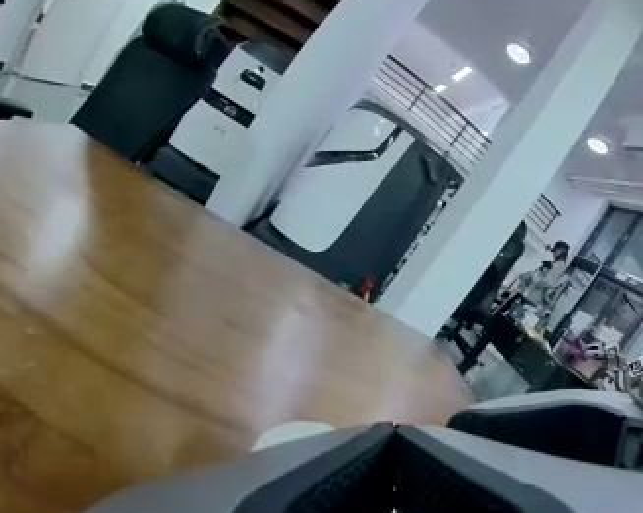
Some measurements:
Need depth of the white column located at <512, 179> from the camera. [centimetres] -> The depth is 95.1cm.
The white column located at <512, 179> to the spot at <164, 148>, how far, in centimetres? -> It's about 196.3cm.
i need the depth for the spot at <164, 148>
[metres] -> Somewhere near 1.829m.
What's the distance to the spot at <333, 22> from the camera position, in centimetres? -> I'd estimate 104.6cm.
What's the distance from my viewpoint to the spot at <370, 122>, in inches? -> 55.5in from the camera.
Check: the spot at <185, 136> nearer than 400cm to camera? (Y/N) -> Y
